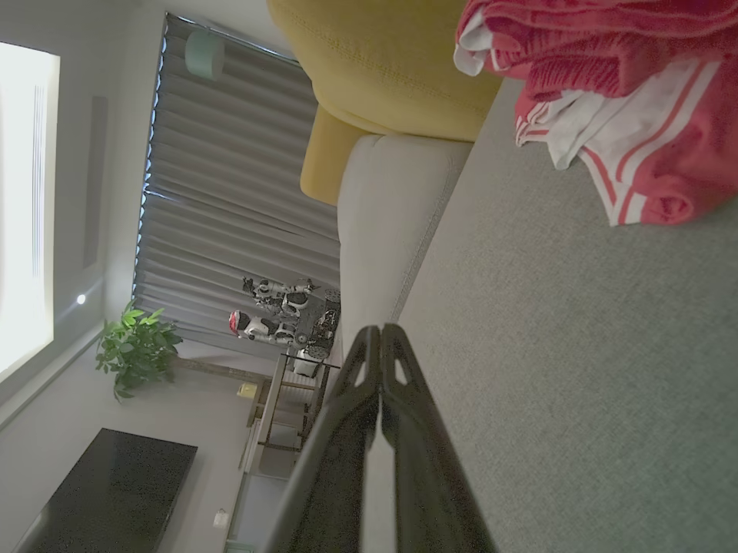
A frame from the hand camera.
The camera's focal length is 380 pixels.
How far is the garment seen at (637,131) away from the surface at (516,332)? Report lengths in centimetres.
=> Straight line: 12 cm.
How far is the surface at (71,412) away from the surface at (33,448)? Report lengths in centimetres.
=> Straight line: 40 cm.
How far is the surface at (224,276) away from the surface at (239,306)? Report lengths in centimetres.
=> Straight line: 37 cm.
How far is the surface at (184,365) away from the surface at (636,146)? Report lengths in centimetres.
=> Straight line: 410 cm.
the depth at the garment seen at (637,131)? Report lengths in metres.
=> The camera is 0.17 m from the garment seen at (637,131).
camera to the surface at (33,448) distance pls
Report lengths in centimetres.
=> It's roughly 261 cm from the lens.
